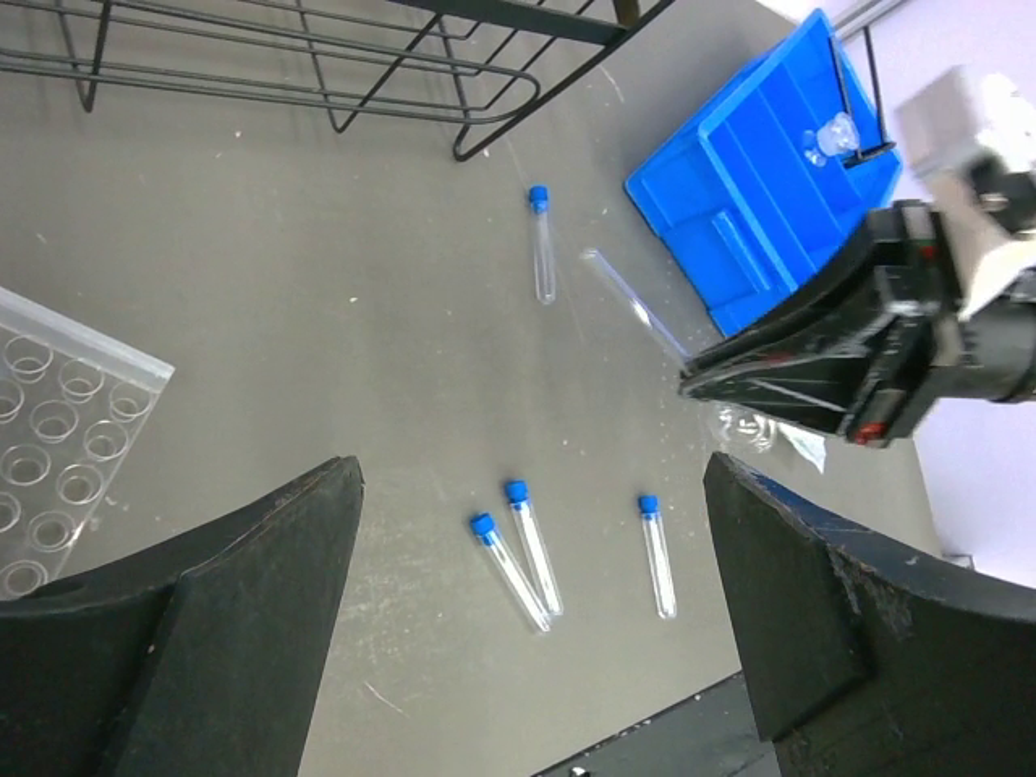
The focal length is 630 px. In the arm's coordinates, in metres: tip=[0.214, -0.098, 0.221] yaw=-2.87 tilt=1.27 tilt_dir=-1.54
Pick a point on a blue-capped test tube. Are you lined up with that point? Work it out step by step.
Blue-capped test tube: pixel (483, 526)
Going straight down, the gripper lands at: (281, 534)
Error right in the image ≈ 0.112 m
Error up in the image ≈ 0.010 m
Image right, in the arm's axes = (cos(yaw), sin(yaw)) = (cos(-2.87), sin(-2.87)) = (-0.963, -0.268)
Image up, in the arm's axes = (-sin(yaw), cos(yaw)) = (0.268, -0.963)
Move = error right * image right + error up * image up = 0.112 * (-0.963, -0.268) + 0.010 * (0.268, -0.963) = (-0.105, -0.040) m
Target = tip + move = (0.214, -0.098) + (-0.105, -0.040) = (0.109, -0.138) m
Distance to move = sqrt((-0.105)^2 + (-0.040)^2) = 0.112 m
Lined up (within 0.02 m)? 0.112 >= 0.02, so no
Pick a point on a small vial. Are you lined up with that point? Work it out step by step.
Small vial: pixel (515, 489)
Going straight down, the gripper lands at: (281, 534)
Error right in the image ≈ 0.134 m
Error up in the image ≈ 0.034 m
Image right, in the arm's axes = (cos(yaw), sin(yaw)) = (cos(-2.87), sin(-2.87)) = (-0.963, -0.268)
Image up, in the arm's axes = (-sin(yaw), cos(yaw)) = (0.268, -0.963)
Move = error right * image right + error up * image up = 0.134 * (-0.963, -0.268) + 0.034 * (0.268, -0.963) = (-0.120, -0.069) m
Target = tip + move = (0.214, -0.098) + (-0.120, -0.069) = (0.094, -0.167) m
Distance to move = sqrt((-0.120)^2 + (-0.069)^2) = 0.138 m
Lined up (within 0.02 m)? 0.138 >= 0.02, so no
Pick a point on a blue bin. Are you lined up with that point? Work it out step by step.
Blue bin: pixel (750, 217)
Going straight down, the gripper lands at: (281, 534)
Error right in the image ≈ 0.292 m
Error up in the image ≈ 0.245 m
Image right, in the arm's axes = (cos(yaw), sin(yaw)) = (cos(-2.87), sin(-2.87)) = (-0.963, -0.268)
Image up, in the arm's axes = (-sin(yaw), cos(yaw)) = (0.268, -0.963)
Move = error right * image right + error up * image up = 0.292 * (-0.963, -0.268) + 0.245 * (0.268, -0.963) = (-0.216, -0.314) m
Target = tip + move = (0.214, -0.098) + (-0.216, -0.314) = (-0.002, -0.412) m
Distance to move = sqrt((-0.216)^2 + (-0.314)^2) = 0.381 m
Lined up (within 0.02 m)? 0.381 >= 0.02, so no
